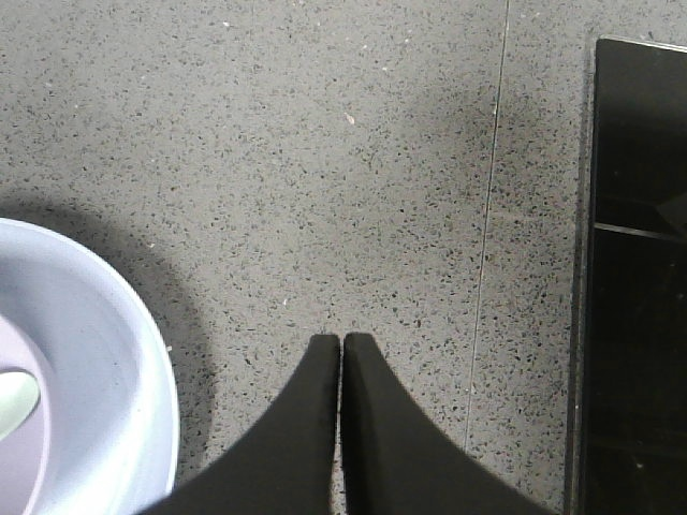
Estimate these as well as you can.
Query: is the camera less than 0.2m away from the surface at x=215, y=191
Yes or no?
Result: no
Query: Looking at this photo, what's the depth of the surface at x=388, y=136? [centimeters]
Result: Along the camera's viewing axis, the surface at x=388, y=136 is 33.4cm out.
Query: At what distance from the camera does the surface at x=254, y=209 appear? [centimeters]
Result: Seen from the camera, the surface at x=254, y=209 lies at a depth of 31.6cm.
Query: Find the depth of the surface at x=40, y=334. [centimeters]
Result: From the viewpoint of this photo, the surface at x=40, y=334 is 28.4cm away.
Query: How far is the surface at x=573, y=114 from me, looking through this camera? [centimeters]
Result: The surface at x=573, y=114 lies at roughly 34.5cm from the camera.
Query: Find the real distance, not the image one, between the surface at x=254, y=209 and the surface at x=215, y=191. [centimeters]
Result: The direct distance between the surface at x=254, y=209 and the surface at x=215, y=191 works out to 2.7cm.
